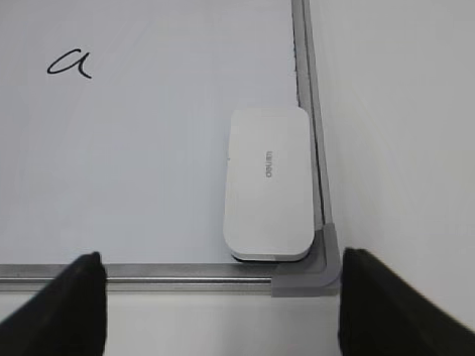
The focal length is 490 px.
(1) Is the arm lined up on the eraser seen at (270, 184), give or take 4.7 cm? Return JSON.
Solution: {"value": false}
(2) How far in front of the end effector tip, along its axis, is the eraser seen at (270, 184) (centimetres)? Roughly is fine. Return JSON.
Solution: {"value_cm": 21}
